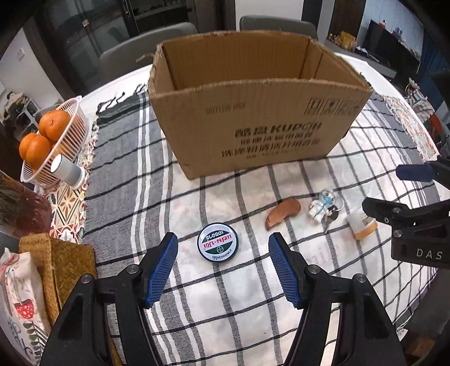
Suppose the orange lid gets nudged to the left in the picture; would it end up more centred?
yes
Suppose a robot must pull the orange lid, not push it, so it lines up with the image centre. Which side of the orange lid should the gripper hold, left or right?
left
